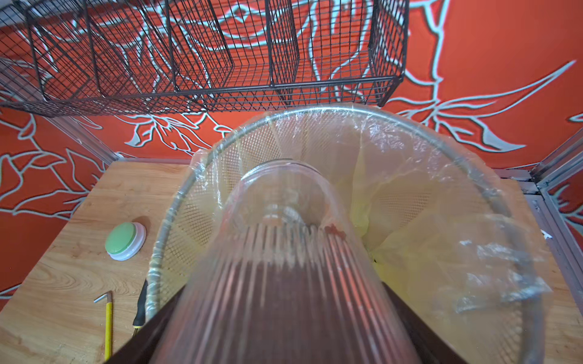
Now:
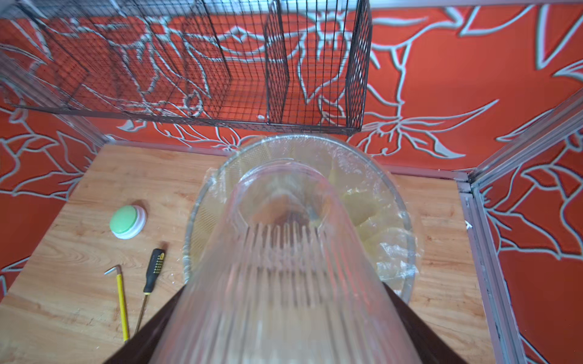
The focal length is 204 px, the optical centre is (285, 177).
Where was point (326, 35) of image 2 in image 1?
[342, 0]
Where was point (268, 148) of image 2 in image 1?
[274, 130]
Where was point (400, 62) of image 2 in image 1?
[436, 22]
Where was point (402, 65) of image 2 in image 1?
[438, 27]
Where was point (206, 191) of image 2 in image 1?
[193, 182]
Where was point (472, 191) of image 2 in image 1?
[539, 192]
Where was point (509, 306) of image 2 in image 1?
out of view
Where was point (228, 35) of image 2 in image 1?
[229, 15]
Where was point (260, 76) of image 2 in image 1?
[267, 64]
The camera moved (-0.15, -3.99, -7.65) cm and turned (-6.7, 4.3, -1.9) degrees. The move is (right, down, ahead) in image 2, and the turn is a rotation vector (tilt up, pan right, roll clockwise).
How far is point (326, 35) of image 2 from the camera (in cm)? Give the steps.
Match in image 1: (342, 0)
Lens distortion: small, but non-square pixels can throw off triangulation
Depth ≈ 32.8 cm
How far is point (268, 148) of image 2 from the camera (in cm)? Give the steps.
Match in image 1: (274, 130)
Lens distortion: small
With the camera's turn undone = (274, 130) rotated by (6.7, -4.3, 1.9) degrees = (260, 103)
Disparity in y = 103 - 148 = -45 px
Pixels from centre = 103 - 177 = -74 px
Depth = (focal length × move down - pixels from centre × move ahead) / disparity = (204 × (-3.99) - (-74) × (-7.65)) / (-45) = (-813.96 - 566.1) / (-45) = -1380.06 / (-45) = 30.7 cm
